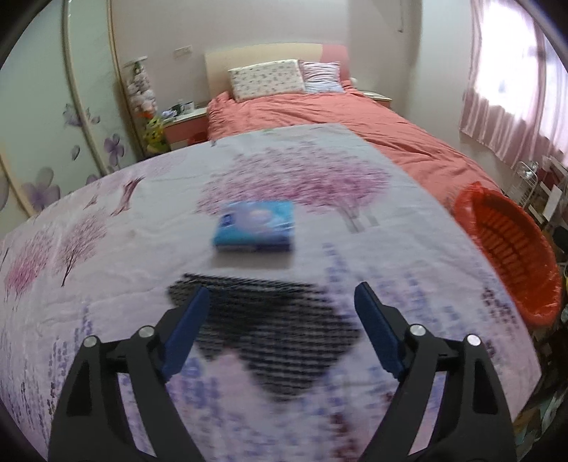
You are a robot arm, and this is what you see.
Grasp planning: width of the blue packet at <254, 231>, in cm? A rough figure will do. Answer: 7
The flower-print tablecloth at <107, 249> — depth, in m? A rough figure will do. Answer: 0.20
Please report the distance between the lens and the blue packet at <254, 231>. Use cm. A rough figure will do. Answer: 18
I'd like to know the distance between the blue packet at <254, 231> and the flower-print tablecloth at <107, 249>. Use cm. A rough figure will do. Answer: 19
